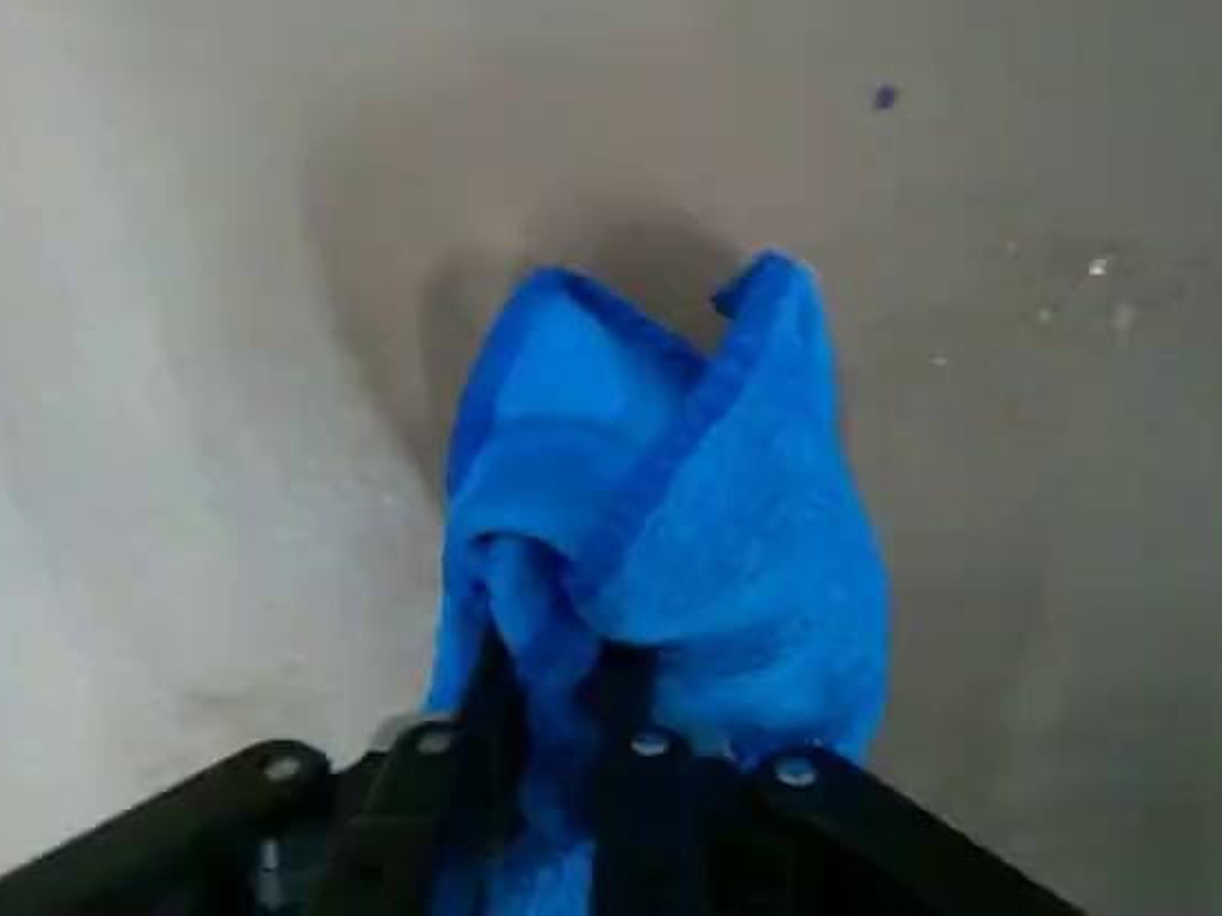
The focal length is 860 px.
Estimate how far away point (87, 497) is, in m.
0.16
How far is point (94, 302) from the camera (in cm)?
14.6
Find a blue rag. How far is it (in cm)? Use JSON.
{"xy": [650, 493], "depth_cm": 12.4}
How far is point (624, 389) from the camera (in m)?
0.13
